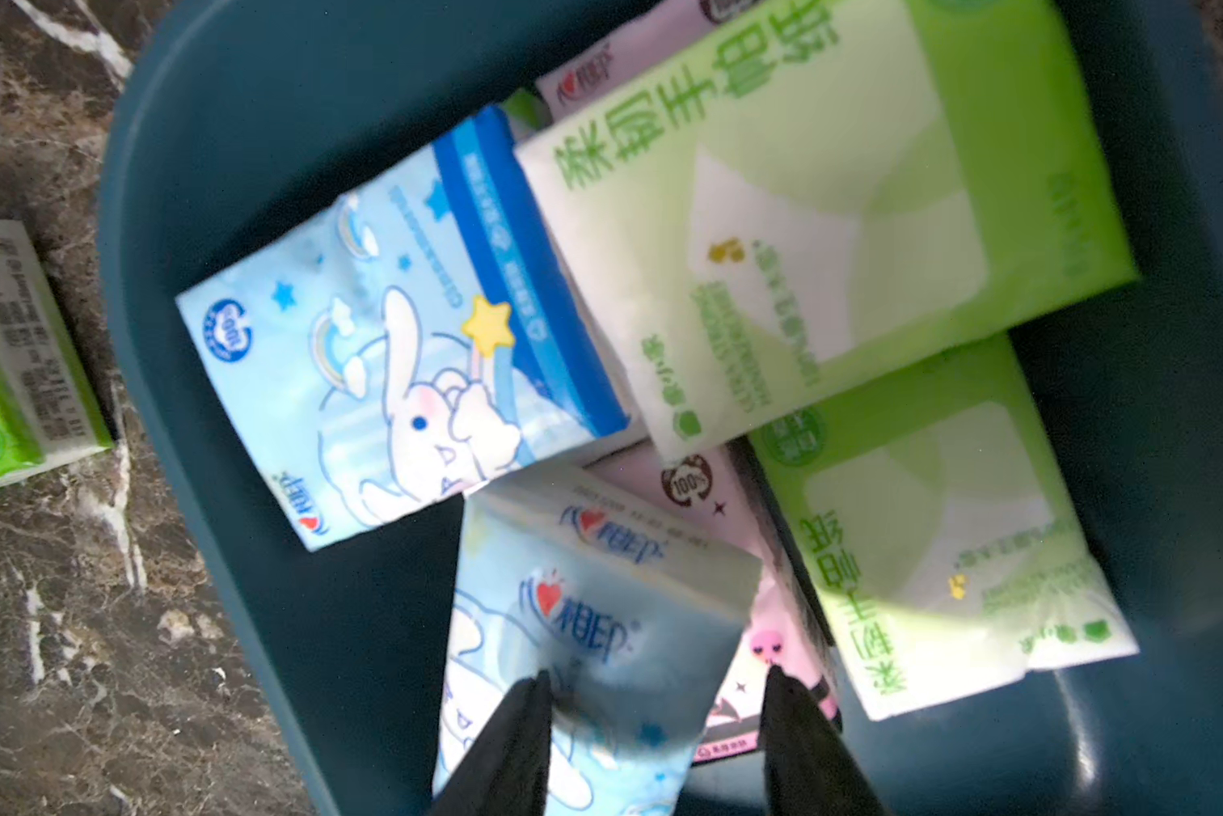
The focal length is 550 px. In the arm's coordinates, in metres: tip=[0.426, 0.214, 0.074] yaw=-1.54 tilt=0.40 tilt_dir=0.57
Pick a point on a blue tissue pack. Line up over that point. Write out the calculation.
Blue tissue pack: at (596, 629)
Going straight down, the gripper lands at: (653, 696)
Gap right in the image ≈ -0.009 m
Gap up in the image ≈ 0.013 m
Image right, in the arm's axes = (cos(yaw), sin(yaw)) = (cos(-1.54), sin(-1.54)) = (0.031, -1.000)
Image up, in the arm's axes = (-sin(yaw), cos(yaw)) = (1.000, 0.031)
Move = gap right × image right + gap up × image up = -0.009 × (0.031, -1.000) + 0.013 × (1.000, 0.031) = (0.013, 0.009) m
New position = tip + move = (0.426, 0.214) + (0.013, 0.009) = (0.439, 0.223) m
Length of the move = √(0.013² + 0.009²) = 0.016 m
Already lined up (within 0.02 m)? 0.016 < 0.02, so yes
